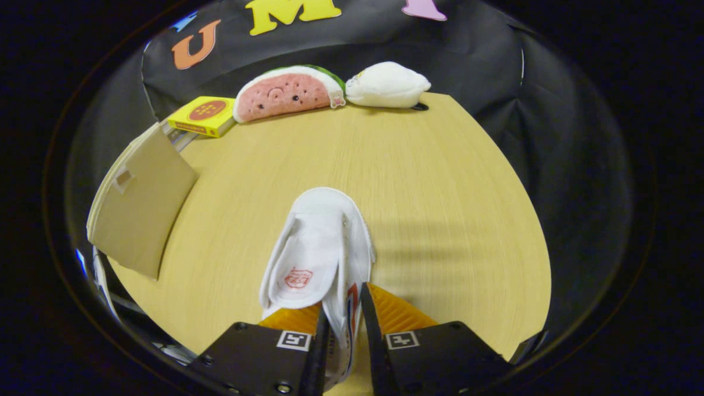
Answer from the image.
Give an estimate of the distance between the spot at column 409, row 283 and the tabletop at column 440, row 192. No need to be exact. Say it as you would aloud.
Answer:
Fifteen centimetres
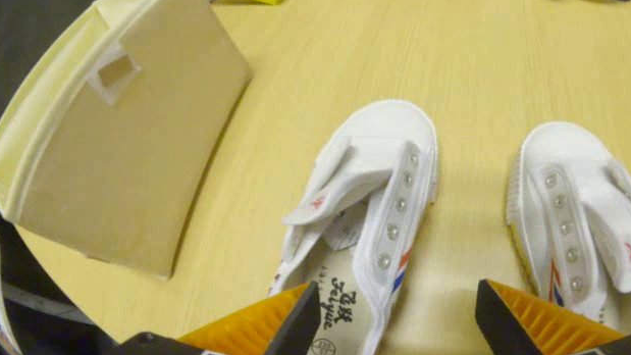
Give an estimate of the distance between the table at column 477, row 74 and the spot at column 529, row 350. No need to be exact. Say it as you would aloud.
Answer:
Twenty-eight centimetres
